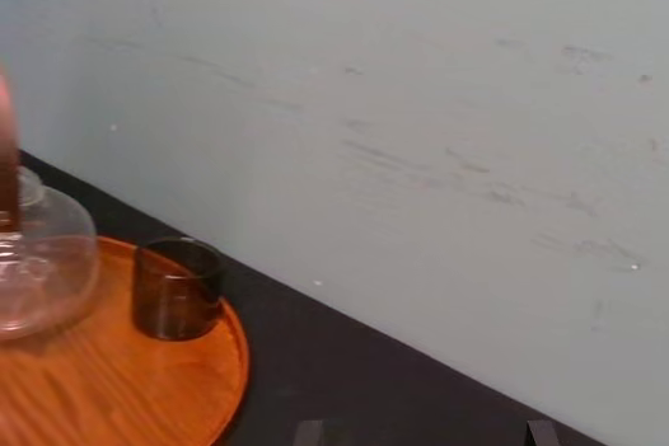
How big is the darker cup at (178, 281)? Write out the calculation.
Physical size ~ 8.3 cm
Opposite edges: (178, 238), (178, 339)
Size in pixels = 339 - 238 = 101 px
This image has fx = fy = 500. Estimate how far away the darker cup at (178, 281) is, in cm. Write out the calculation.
Depth = focal length * physical size / size in pixels = 500 * 8.3 / 101 = 41.1 cm
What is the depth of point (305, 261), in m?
0.516
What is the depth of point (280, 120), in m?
0.477
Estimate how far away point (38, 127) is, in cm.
60.5
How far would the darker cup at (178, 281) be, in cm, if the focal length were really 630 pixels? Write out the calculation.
Depth = focal length * physical size / size in pixels = 630 * 8.3 / 101 = 51.8 cm
